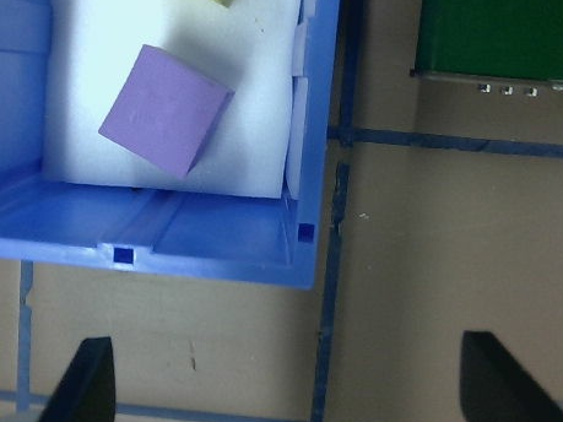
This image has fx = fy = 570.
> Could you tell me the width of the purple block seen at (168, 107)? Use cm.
Just about 5.9 cm.
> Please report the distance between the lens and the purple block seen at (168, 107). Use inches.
I'd say 13.5 in.
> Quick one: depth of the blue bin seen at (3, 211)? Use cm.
I'd estimate 34.7 cm.
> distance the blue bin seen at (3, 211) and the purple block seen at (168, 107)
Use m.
Roughly 0.120 m.
